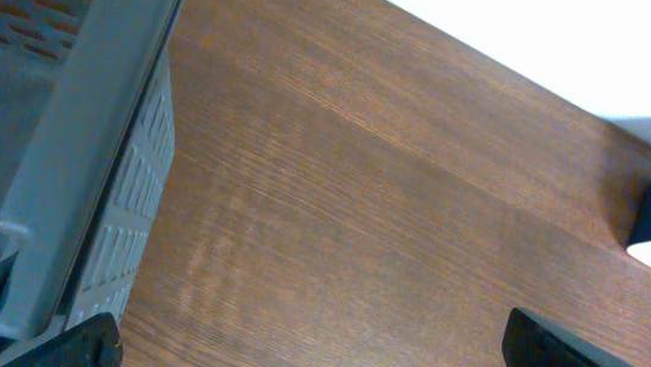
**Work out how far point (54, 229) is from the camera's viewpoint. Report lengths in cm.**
10.4 centimetres.

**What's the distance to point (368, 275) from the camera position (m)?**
0.380 metres.

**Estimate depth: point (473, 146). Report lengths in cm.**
43.1 centimetres.

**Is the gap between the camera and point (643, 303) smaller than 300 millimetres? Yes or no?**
No.

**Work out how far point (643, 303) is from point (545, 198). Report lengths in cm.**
16.4 centimetres.

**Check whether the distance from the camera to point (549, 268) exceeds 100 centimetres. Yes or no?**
No.

